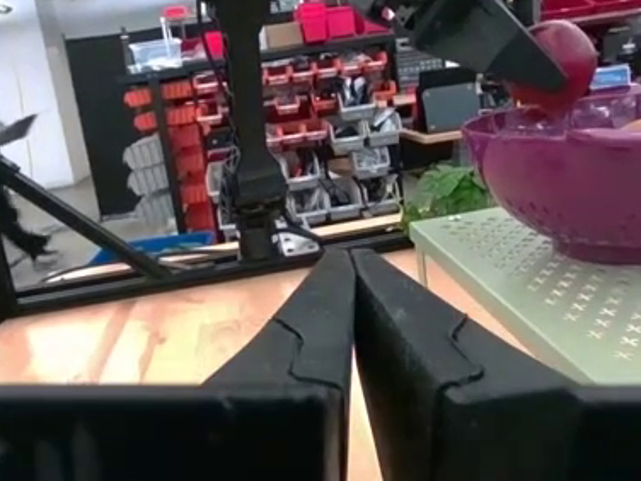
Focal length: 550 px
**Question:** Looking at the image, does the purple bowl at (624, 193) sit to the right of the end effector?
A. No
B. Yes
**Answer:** B

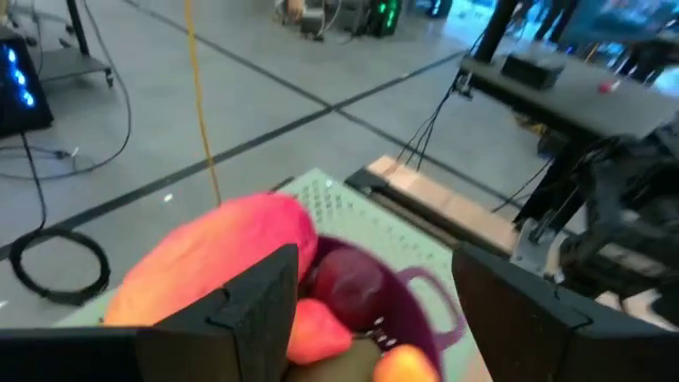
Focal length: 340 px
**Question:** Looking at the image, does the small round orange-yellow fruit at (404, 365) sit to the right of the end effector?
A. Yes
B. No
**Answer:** A

